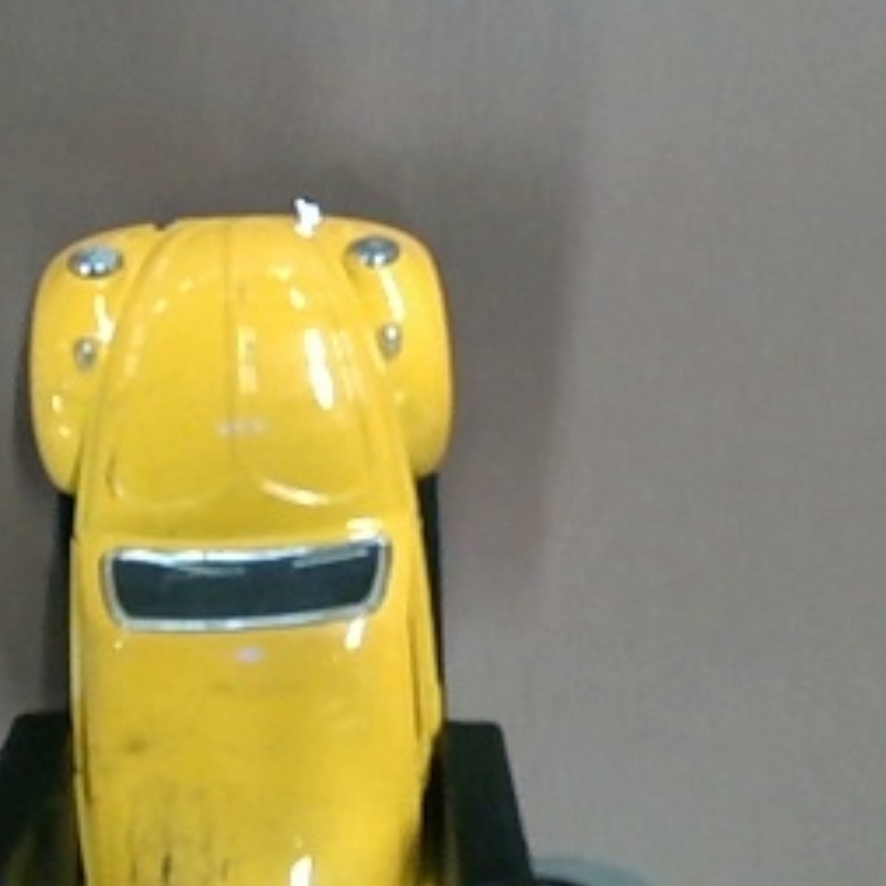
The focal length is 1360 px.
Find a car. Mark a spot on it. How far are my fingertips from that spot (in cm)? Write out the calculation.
Where the fingertips would meet: at (266, 796), depth ≈ 16.4 cm
Car: at (243, 383), depth ≈ 14.3 cm
Ahead = object depth − fingertip depth = 14.3 − 16.4 = -2.1 cm
Right of the fingertips ≈ -0.1 cm
Down from the fingertips ≈ -5.1 cm
Straight-line distance = √(ahead² + right² + down²) = √((-2.1)² + (-0.1)² + (-5.1)²) = 5.5 cm
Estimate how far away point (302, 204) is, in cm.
15.7
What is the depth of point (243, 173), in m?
0.17
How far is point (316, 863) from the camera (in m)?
0.14
